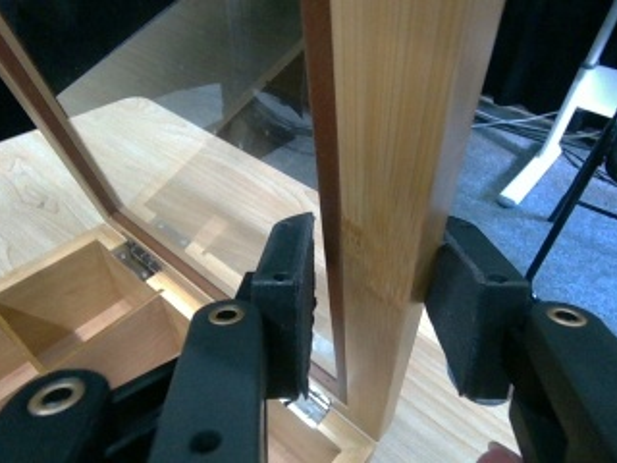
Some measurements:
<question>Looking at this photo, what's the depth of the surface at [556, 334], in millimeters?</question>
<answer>65mm or so.</answer>
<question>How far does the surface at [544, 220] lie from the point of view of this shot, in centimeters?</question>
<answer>Close to 132.8cm.</answer>
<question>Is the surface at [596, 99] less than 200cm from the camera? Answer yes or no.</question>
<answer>Yes</answer>
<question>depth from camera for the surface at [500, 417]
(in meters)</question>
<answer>Roughly 0.274m from the viewpoint.</answer>
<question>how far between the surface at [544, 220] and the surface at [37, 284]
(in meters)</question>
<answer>I get 1.421m.</answer>
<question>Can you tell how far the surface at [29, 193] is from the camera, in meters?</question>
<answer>0.429m from the camera.</answer>
